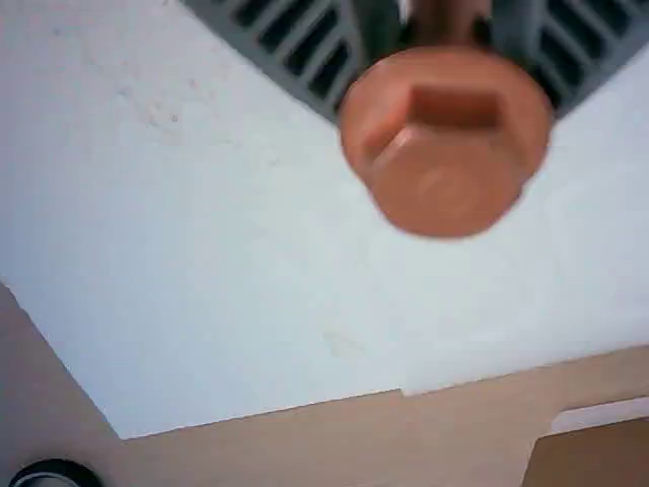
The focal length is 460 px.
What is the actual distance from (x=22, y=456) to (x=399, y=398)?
0.21 meters

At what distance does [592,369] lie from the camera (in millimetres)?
282

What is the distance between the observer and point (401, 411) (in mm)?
284

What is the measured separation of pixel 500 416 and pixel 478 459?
32mm

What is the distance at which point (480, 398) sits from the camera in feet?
0.98

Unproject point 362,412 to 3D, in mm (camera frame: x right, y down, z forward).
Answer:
(23, 102, 279)

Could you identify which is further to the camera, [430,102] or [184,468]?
[184,468]

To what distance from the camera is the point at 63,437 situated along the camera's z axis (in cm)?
23.3

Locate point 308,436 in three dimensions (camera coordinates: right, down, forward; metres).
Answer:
(-0.009, 0.111, 0.264)

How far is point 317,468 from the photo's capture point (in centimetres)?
25.6

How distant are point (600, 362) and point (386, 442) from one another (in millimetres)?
140

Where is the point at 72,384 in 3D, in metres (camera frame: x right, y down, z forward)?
(-0.136, 0.076, 0.248)

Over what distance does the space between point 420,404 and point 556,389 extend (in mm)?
85

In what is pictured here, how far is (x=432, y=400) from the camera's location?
0.962 ft

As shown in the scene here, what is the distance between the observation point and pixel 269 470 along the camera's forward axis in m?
0.25

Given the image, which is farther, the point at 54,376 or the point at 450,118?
the point at 54,376

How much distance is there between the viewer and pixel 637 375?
0.929 feet

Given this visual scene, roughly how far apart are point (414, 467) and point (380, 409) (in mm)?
36

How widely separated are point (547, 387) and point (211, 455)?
0.20 metres

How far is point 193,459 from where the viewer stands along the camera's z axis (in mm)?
243

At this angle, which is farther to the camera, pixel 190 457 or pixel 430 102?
pixel 190 457
